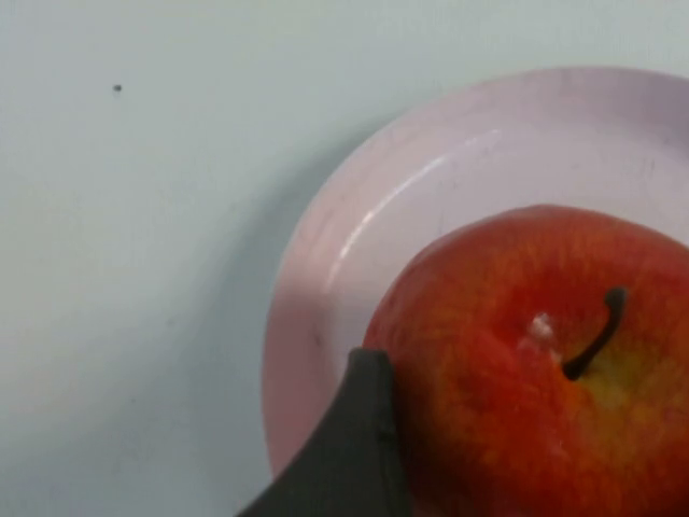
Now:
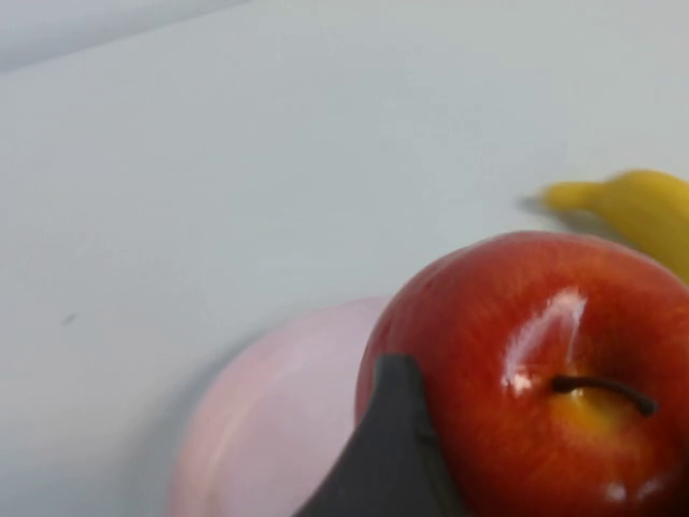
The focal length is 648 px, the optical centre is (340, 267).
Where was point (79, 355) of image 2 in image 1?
[135, 130]
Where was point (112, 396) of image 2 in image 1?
[184, 184]
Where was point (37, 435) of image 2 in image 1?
[84, 227]
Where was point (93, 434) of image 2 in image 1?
[160, 230]
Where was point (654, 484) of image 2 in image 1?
moved
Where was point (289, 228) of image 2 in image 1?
out of view
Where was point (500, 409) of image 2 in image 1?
moved
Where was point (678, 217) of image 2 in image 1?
out of view
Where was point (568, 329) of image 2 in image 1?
moved
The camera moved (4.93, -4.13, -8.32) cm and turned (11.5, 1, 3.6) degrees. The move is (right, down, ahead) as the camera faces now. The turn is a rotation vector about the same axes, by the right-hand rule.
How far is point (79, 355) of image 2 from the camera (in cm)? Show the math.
Same point in image 1: (135, 130)
Lens distortion: small
Corrected for the turn = (135, 130) rotated by (-11.5, -1, -3.6) degrees = (123, 275)
Disparity in y = 275 - 355 = -80 px
Pixels from centre = 275 - 267 = 8 px
Depth = (focal length × move down - pixels from centre × move ahead) / disparity = (648 × (-4.13) - 8 × (-8.32)) / (-80) = (-2676.24 - (-66.56)) / (-80) = -2609.68 / (-80) = 32.6 cm
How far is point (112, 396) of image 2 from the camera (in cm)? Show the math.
Same point in image 1: (184, 184)
Lens distortion: small
Corrected for the turn = (184, 184) rotated by (-11.5, -1, -3.6) degrees = (172, 325)
Disparity in y = 325 - 396 = -71 px
Pixels from centre = 325 - 267 = 58 px
Depth = (focal length × move down - pixels from centre × move ahead) / disparity = (648 × (-4.13) - 58 × (-8.32)) / (-71) = (-2676.24 - (-482.56)) / (-71) = -2193.68 / (-71) = 30.9 cm
